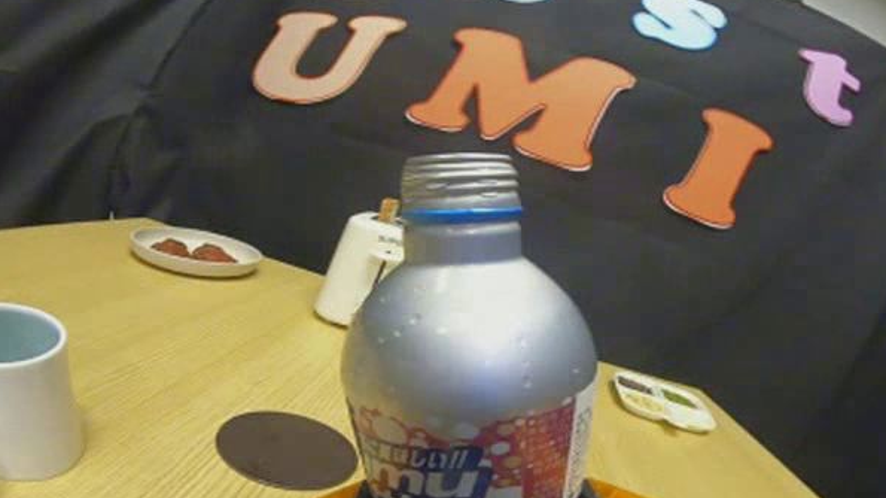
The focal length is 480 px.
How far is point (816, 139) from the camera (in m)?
0.726
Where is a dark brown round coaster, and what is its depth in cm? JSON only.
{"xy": [280, 448], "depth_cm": 33.2}
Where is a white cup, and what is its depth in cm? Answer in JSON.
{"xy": [367, 254], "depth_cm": 62.5}
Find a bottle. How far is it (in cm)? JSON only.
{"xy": [466, 340], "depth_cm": 10.5}
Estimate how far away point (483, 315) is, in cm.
10.8
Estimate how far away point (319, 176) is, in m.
0.896
